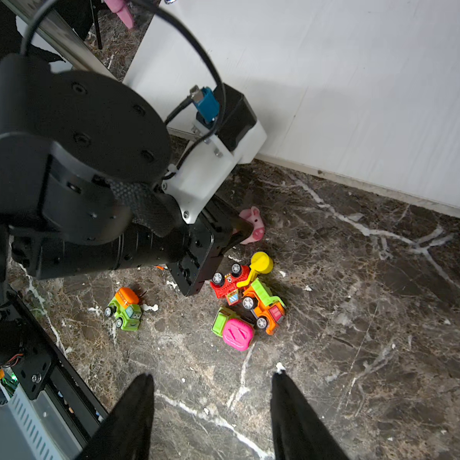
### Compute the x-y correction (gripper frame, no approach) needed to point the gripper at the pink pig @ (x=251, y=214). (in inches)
Right by 1.8 inches, down by 0.9 inches.

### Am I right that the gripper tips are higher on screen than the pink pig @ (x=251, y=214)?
No.

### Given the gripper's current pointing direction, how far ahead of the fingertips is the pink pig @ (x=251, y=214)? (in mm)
207 millimeters.

